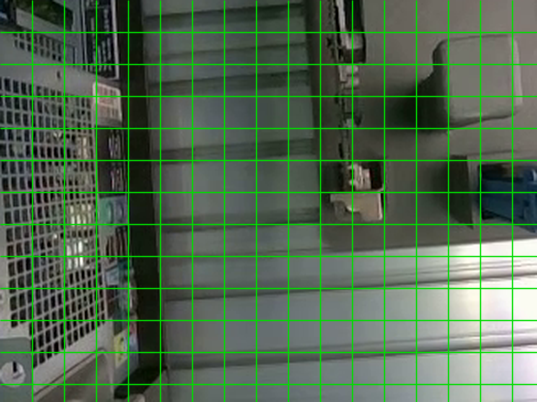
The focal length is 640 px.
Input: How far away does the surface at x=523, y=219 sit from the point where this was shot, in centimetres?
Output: 23.6
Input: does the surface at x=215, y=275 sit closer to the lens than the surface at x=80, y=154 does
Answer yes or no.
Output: no
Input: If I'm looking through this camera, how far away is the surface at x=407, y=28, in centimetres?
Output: 35.3
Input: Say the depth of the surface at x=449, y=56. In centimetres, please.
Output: 21.6
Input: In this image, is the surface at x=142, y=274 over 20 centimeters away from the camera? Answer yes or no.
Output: yes
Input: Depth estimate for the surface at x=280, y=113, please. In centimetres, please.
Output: 37.0
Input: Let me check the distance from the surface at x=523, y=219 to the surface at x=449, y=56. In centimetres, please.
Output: 7.0
